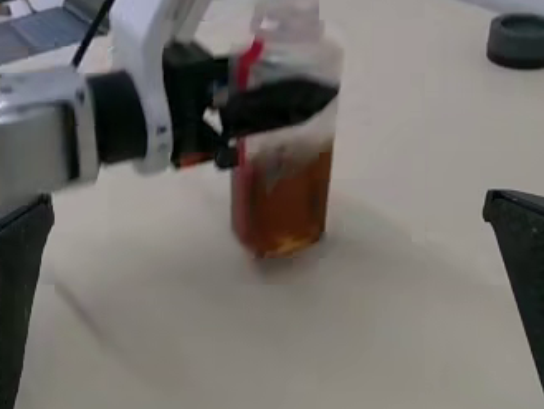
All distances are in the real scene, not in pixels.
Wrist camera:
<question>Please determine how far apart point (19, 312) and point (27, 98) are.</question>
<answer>roughly 227 millimeters</answer>
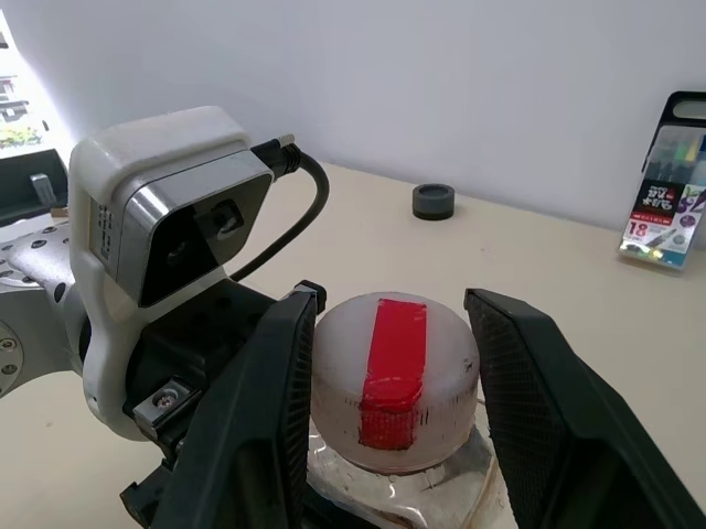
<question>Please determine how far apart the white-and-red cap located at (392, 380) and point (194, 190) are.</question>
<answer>roughly 67 millimeters</answer>
